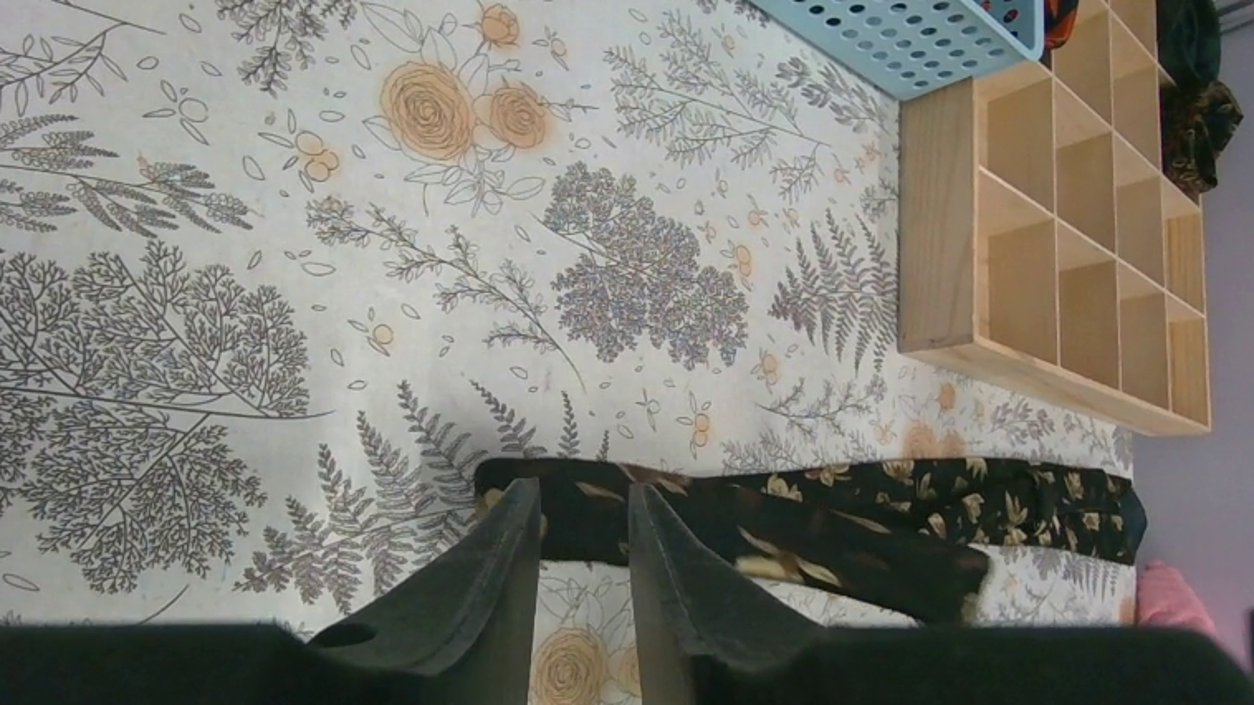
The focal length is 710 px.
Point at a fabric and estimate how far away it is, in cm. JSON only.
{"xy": [1200, 111], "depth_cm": 66.3}
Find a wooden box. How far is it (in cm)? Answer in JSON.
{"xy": [1049, 224], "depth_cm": 49.5}
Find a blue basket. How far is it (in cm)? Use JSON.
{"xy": [917, 45], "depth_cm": 41.3}
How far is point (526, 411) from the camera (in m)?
0.296
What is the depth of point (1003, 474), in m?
0.513
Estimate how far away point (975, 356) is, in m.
0.446
